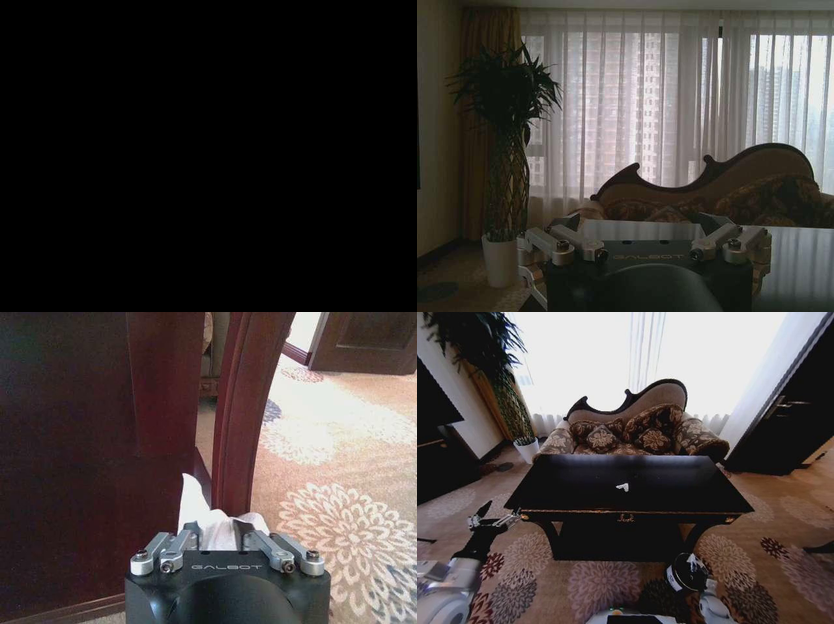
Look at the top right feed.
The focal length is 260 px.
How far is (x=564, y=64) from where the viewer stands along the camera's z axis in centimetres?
250.5

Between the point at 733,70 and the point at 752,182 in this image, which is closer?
the point at 752,182

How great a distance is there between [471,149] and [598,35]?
1.62m

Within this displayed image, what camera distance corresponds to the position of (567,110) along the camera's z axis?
252.7cm

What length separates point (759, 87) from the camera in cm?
248.6

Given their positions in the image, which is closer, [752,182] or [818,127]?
[752,182]

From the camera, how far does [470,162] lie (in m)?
2.39

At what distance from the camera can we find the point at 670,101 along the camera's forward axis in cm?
249.7

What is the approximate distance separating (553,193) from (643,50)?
1671 millimetres

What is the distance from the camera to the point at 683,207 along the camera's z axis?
68.71 inches

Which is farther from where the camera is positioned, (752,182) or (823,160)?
(823,160)

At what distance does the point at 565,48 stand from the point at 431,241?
2.10m

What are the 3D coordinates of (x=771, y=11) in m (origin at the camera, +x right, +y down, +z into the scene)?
(1.404, -1.421, 2.445)

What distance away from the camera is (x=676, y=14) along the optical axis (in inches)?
96.54

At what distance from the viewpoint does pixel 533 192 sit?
2605 mm

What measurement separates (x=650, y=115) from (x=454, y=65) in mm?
1858

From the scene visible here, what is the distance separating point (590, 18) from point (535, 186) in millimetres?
1755

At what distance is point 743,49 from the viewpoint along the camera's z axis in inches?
97.51

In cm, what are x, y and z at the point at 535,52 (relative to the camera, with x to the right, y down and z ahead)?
(-88.3, -105.2, 250.3)

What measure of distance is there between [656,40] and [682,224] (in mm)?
2214

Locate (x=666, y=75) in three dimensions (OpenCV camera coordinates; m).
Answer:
(0.391, -0.814, 2.486)
